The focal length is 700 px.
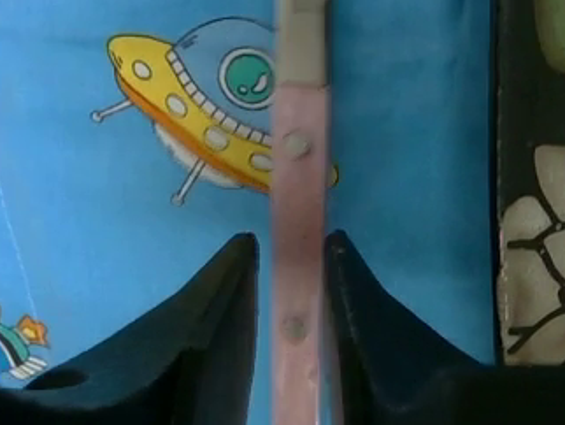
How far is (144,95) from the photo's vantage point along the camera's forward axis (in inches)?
6.54

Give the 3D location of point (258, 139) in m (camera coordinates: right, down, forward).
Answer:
(-0.005, -0.017, 0.159)

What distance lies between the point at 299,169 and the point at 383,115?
0.021m

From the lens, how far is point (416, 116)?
0.142m

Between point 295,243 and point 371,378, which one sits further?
point 295,243

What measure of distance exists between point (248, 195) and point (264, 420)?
67mm

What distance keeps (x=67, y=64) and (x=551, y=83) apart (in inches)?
4.56

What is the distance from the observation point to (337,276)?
0.127m

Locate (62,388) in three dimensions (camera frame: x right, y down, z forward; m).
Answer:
(-0.023, 0.019, 0.076)

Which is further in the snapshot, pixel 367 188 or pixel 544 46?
pixel 367 188

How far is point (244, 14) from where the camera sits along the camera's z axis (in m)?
0.147

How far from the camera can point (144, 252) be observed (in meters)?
0.188

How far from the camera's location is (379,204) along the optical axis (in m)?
0.153

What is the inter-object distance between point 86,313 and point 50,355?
27 mm

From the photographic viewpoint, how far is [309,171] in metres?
0.148

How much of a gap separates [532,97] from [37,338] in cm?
17.0

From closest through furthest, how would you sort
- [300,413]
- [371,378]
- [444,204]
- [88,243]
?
1. [371,378]
2. [444,204]
3. [300,413]
4. [88,243]

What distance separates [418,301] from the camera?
161mm

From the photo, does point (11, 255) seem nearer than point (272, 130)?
No

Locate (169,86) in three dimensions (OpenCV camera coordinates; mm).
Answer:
(-26, -30, 162)

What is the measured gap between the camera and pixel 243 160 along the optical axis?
0.163m

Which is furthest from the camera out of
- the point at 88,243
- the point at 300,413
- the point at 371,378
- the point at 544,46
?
the point at 88,243
